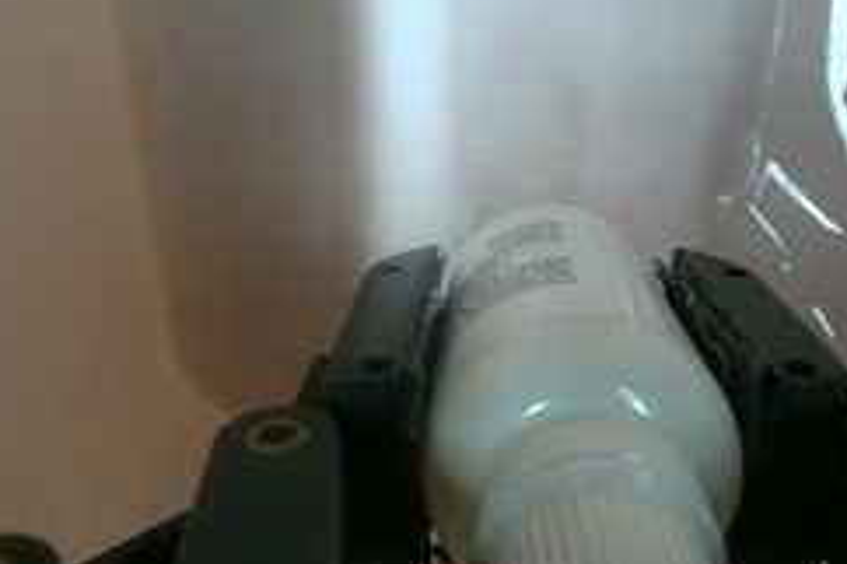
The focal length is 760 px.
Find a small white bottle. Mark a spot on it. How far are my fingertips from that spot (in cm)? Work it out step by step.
Where the fingertips would meet: at (538, 324), depth ≈ 11.2 cm
Small white bottle: at (579, 446), depth ≈ 6.6 cm
Ahead = object depth − fingertip depth = 6.6 − 11.2 = -4.6 cm
Right of the fingertips ≈ 0.0 cm
Down from the fingertips ≈ 0.8 cm
Distance = √(ahead² + right² + down²) = √((-4.6)² + 0.0² + 0.8²) = 4.7 cm
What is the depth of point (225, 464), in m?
0.067
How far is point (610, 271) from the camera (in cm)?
8.4
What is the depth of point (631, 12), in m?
0.118
